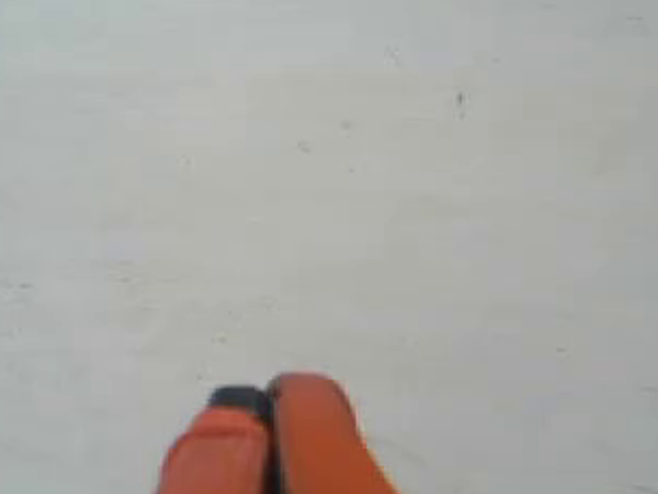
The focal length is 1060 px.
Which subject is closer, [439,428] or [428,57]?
[439,428]

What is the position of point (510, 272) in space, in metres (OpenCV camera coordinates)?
(0.070, 0.010, 0.418)

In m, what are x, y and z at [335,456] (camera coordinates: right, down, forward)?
(0.001, 0.019, 0.099)

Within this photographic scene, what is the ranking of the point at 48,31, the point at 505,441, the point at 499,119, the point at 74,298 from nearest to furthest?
the point at 505,441, the point at 74,298, the point at 499,119, the point at 48,31

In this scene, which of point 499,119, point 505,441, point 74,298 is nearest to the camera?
point 505,441

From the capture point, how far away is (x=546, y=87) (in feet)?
1.728

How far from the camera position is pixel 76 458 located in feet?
1.201

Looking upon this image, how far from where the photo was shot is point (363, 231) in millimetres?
449

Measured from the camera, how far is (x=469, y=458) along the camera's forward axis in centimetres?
34.8

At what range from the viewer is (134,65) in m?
0.598

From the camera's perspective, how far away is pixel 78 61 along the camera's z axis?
0.612m

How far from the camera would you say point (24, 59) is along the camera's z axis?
24.52 inches

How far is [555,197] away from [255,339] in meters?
0.144

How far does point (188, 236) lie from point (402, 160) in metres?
0.105

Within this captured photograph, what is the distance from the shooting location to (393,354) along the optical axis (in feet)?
1.276

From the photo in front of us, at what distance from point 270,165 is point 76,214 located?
9.3cm

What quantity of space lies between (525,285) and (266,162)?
14.7cm

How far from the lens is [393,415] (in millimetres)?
366

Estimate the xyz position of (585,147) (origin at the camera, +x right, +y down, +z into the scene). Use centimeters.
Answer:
(11.4, -4.5, 48.0)

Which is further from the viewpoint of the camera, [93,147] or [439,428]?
[93,147]

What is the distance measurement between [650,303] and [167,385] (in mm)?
178

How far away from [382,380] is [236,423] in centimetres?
27.6
